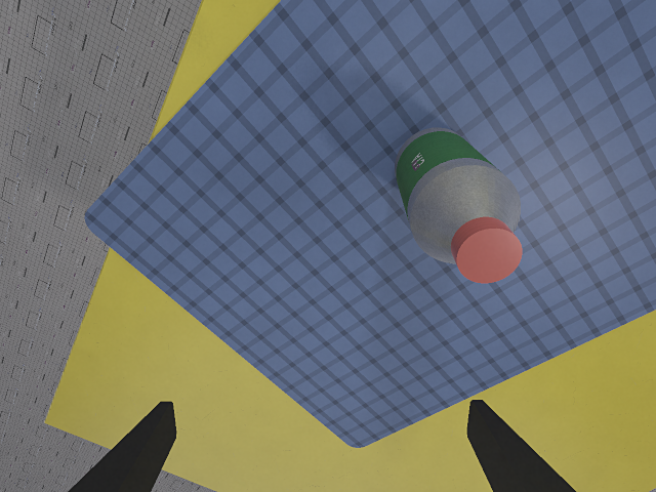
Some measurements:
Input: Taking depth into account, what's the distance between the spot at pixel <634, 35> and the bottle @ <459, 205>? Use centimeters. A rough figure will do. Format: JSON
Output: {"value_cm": 20}
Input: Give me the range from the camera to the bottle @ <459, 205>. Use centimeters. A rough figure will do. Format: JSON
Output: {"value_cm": 20}
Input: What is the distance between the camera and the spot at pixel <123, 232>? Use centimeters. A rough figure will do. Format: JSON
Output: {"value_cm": 37}
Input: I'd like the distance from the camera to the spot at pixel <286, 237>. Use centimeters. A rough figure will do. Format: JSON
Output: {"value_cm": 36}
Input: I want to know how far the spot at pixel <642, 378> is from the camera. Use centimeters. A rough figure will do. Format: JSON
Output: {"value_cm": 41}
